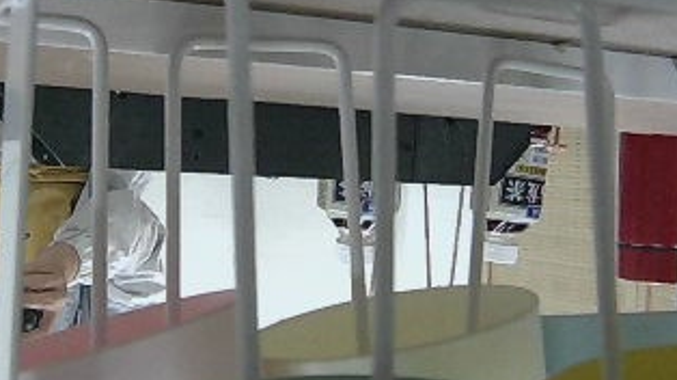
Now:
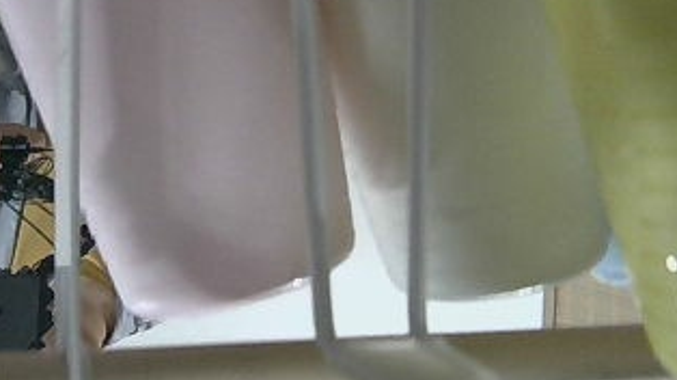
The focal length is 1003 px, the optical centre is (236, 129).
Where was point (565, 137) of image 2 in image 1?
out of view
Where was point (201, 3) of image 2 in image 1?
out of view
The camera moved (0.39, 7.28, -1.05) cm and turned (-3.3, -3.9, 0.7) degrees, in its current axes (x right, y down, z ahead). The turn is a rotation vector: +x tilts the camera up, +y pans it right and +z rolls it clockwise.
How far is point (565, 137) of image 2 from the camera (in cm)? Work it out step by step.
Match in image 1: out of view, so can't triangulate
Depth ≈ 23.2 cm
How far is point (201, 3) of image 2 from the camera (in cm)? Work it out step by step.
Match in image 1: out of view, so can't triangulate
Depth ≈ 20.7 cm
